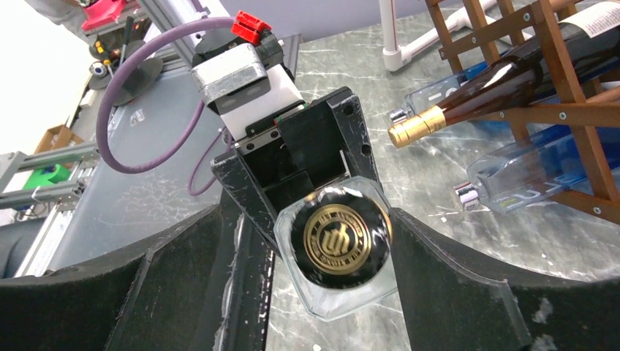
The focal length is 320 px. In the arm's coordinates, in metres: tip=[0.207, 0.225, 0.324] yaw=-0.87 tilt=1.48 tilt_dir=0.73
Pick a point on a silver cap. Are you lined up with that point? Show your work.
Silver cap: at (466, 197)
Where the gripper would land if lowered vertically: (385, 326)
Offset right in the image: about 0.119 m
Offset up in the image: about 0.121 m
Image right, in the arm's axes = (cos(yaw), sin(yaw)) = (cos(-0.87), sin(-0.87)) = (0.645, -0.764)
Image up, in the arm's axes = (-sin(yaw), cos(yaw)) = (0.764, 0.645)
Move = offset right * image right + offset up * image up = 0.119 * (0.645, -0.764) + 0.121 * (0.764, 0.645) = (0.169, -0.013) m
Target = tip + move = (0.207, 0.225) + (0.169, -0.013) = (0.376, 0.212) m
Length of the move = sqrt(0.169^2 + (-0.013)^2) = 0.169 m
Lined up (within 0.02 m)? 0.169 >= 0.02, so no
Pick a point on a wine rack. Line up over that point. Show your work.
Wine rack: at (582, 112)
Where the gripper would land if lowered vertically: (385, 326)
Offset right in the image: about 0.219 m
Offset up in the image: about 0.142 m
Image right, in the arm's axes = (cos(yaw), sin(yaw)) = (cos(-0.87), sin(-0.87)) = (0.645, -0.764)
Image up, in the arm's axes = (-sin(yaw), cos(yaw)) = (0.764, 0.645)
Move = offset right * image right + offset up * image up = 0.219 * (0.645, -0.764) + 0.142 * (0.764, 0.645) = (0.250, -0.076) m
Target = tip + move = (0.207, 0.225) + (0.250, -0.076) = (0.457, 0.149) m
Length of the move = sqrt(0.250^2 + (-0.076)^2) = 0.261 m
Already lined up (within 0.02 m)? 0.261 >= 0.02, so no
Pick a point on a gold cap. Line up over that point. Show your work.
Gold cap: at (427, 122)
Where the gripper would land if lowered vertically: (385, 326)
Offset right in the image: about 0.090 m
Offset up in the image: about 0.190 m
Image right, in the arm's axes = (cos(yaw), sin(yaw)) = (cos(-0.87), sin(-0.87)) = (0.645, -0.764)
Image up, in the arm's axes = (-sin(yaw), cos(yaw)) = (0.764, 0.645)
Move = offset right * image right + offset up * image up = 0.090 * (0.645, -0.764) + 0.190 * (0.764, 0.645) = (0.203, 0.054) m
Target = tip + move = (0.207, 0.225) + (0.203, 0.054) = (0.410, 0.279) m
Length of the move = sqrt(0.203^2 + 0.054^2) = 0.210 m
Already lined up (within 0.02 m)? 0.210 >= 0.02, so no
